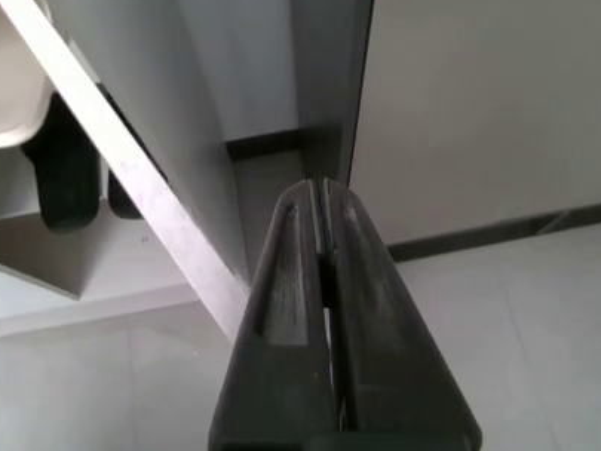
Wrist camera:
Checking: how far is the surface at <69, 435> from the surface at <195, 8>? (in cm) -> around 83.6 centimeters
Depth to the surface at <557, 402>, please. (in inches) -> around 36.5 inches
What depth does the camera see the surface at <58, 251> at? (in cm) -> around 85.7 centimeters
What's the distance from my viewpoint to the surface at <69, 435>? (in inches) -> around 37.2 inches
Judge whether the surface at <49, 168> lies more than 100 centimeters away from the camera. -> nope
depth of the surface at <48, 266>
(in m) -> around 0.842 meters
